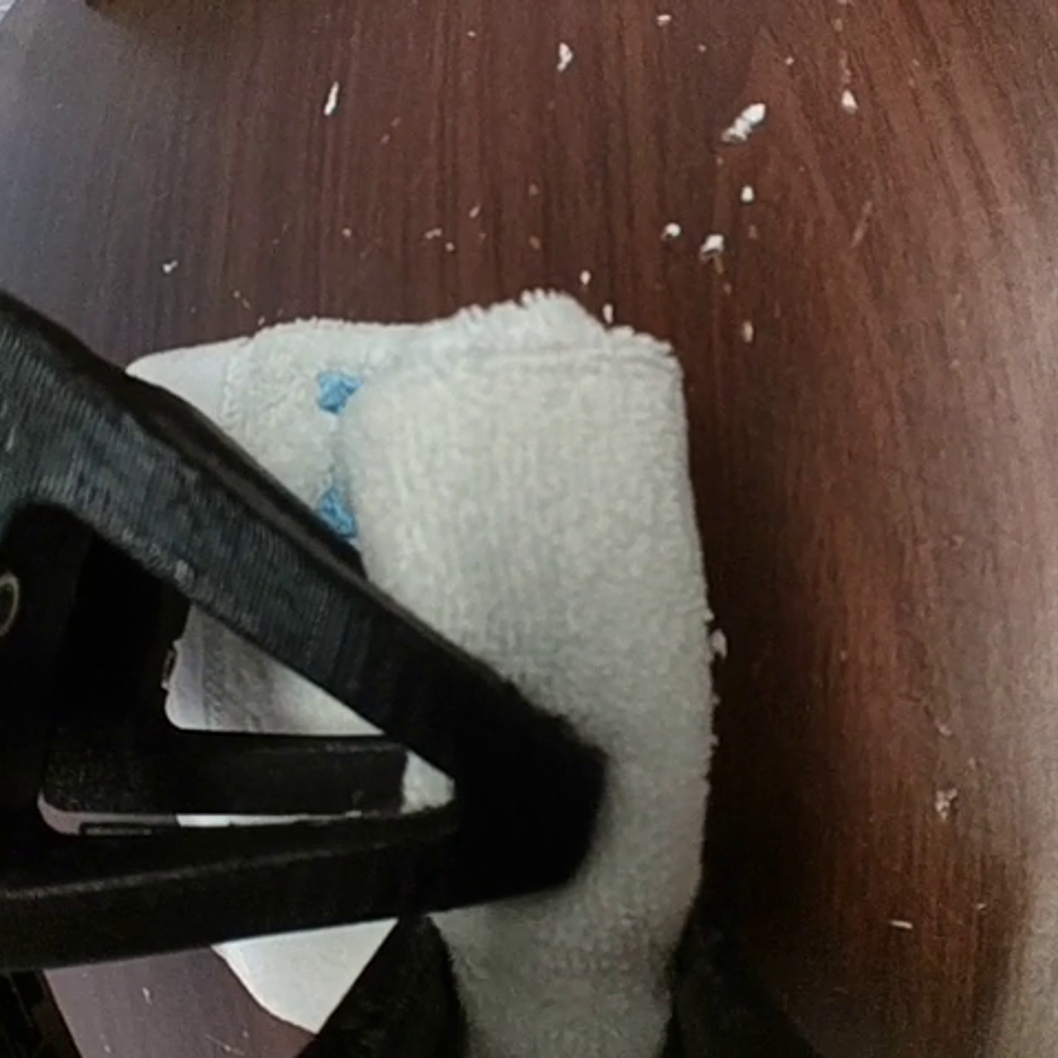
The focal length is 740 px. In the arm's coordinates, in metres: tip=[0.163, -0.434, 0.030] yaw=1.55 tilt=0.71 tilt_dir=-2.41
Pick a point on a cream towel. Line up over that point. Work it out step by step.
Cream towel: at (532, 508)
Going straight down, the gripper lands at: (558, 935)
Gap right in the image ≈ 0.008 m (as if seen from straight overhead; perspective puts the point's pixel left of the landing spot)
Gap up in the image ≈ 0.055 m
Image right, in the arm's axes = (cos(yaw), sin(yaw)) = (cos(1.55), sin(1.55)) = (0.021, 1.000)
Image up, in the arm's axes = (-sin(yaw), cos(yaw)) = (-1.000, 0.021)
Move = gap right · image right + gap up · image up = 0.008 · (0.021, 1.000) + 0.055 · (-1.000, 0.021) = (-0.055, 0.009) m
Goal = tip + move = (0.163, -0.434) + (-0.055, 0.009) = (0.108, -0.425) m
Distance to move = √((-0.055)² + 0.009²) = 0.056 m
Lined up before moving (within 0.02 m)? 0.056 ≥ 0.02, so no
